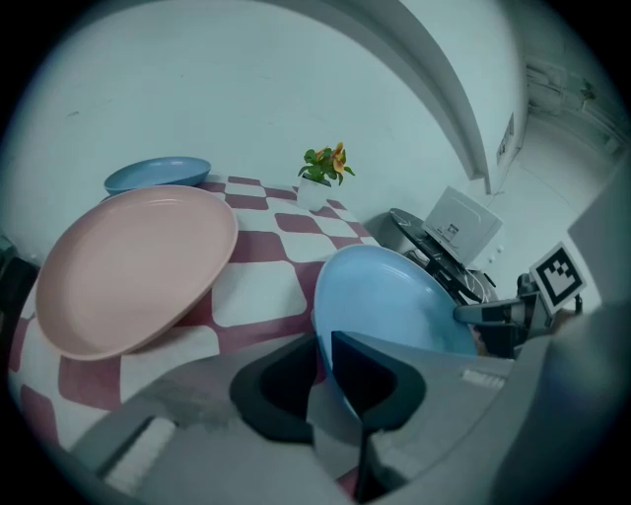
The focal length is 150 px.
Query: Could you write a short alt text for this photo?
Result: A wide-angle gripper view of plates and a small potted plant on a checkered tablecloth.
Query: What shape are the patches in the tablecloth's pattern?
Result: They are roughly square, with somewhat curved edges.
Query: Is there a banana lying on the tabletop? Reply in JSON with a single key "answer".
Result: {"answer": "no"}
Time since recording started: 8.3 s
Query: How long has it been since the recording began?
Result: It has been 8.3 s since the recording started.
Query: What distance is the point at x=191, y=277 from the camera at?
Result: ~11.6 cm.
Query: I want to know how far the large blue plate located at x=394, y=302 is from the camera.
Result: ~19.6 cm.
Query: Quick check: how far is the large blue plate located at x=394, y=302 from the point at x=422, y=235?
Result: ~56.7 cm.
Query: Guess how far the point at x=288, y=137 is from the lens.
Result: ~42.7 cm.
